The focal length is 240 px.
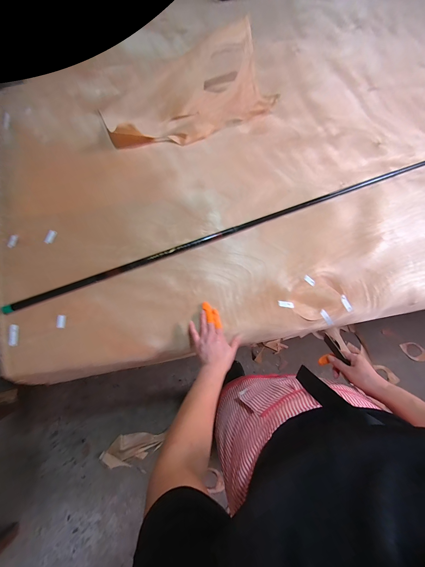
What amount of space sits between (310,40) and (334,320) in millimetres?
1110

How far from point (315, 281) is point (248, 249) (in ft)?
0.65

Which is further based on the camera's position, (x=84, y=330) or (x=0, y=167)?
(x=0, y=167)

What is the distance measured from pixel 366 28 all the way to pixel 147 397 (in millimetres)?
1991

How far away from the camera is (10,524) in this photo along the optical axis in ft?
3.68

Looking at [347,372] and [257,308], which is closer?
[347,372]

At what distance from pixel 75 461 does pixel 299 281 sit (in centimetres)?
132.3

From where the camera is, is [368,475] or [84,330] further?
[84,330]

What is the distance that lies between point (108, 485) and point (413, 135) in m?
1.89

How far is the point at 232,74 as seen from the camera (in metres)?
0.77

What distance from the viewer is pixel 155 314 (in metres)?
0.59

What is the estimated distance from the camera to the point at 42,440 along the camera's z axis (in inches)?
45.25

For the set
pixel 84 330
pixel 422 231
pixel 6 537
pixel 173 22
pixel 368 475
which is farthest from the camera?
pixel 6 537

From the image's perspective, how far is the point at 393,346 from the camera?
1.28 meters

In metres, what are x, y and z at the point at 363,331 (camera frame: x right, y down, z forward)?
(0.834, 0.266, 1.308)

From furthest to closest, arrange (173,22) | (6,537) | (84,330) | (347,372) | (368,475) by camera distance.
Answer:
(6,537), (173,22), (84,330), (347,372), (368,475)

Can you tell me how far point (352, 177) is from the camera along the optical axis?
2.353 feet

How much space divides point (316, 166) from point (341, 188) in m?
0.10

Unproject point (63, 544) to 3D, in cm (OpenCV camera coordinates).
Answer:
(-65.3, 114.5, 103.8)

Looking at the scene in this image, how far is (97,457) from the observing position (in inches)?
43.18

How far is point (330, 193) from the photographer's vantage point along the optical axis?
27.41 inches

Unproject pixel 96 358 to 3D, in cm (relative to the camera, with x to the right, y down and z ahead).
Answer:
(-29.5, 19.0, 60.0)

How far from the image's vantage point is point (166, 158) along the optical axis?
2.348ft
